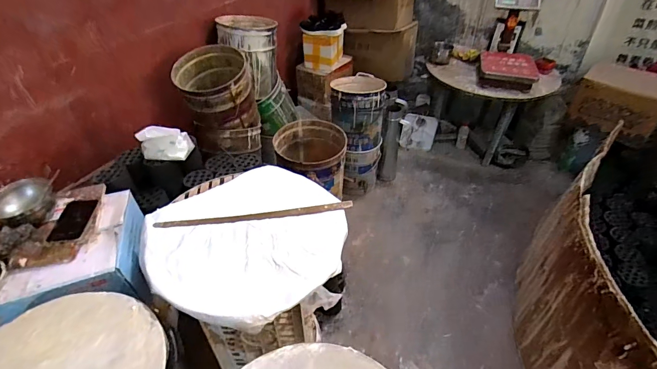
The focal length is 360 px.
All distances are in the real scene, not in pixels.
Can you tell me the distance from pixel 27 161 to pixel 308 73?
1438 millimetres

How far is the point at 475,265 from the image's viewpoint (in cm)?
174.5

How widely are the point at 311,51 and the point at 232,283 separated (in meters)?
1.595

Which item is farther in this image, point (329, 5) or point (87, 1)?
point (329, 5)

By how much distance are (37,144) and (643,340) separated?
180.9 cm

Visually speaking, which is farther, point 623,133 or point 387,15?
point 387,15

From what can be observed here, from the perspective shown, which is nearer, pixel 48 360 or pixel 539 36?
pixel 48 360

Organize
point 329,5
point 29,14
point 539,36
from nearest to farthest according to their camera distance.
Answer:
point 29,14 → point 539,36 → point 329,5

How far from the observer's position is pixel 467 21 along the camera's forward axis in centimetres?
204.5

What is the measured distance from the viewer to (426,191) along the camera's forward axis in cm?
204.4

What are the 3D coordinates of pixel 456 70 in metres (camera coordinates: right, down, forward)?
(0.694, -0.618, 1.939)

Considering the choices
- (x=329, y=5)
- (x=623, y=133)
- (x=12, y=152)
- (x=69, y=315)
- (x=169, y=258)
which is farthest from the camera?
(x=329, y=5)

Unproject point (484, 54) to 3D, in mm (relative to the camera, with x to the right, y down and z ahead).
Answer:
(814, -680, 1872)

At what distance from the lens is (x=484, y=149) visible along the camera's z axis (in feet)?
7.083

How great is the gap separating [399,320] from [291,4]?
5.170 ft

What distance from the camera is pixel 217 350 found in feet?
3.148

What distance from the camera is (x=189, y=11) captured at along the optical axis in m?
1.414

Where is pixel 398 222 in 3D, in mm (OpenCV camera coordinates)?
(370, 199, 1880)

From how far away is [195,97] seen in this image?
1328 mm

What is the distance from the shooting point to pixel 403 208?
76.67 inches

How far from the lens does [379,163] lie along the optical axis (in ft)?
6.669

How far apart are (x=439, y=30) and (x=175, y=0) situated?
150.7cm

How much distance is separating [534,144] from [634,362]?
1.403 m
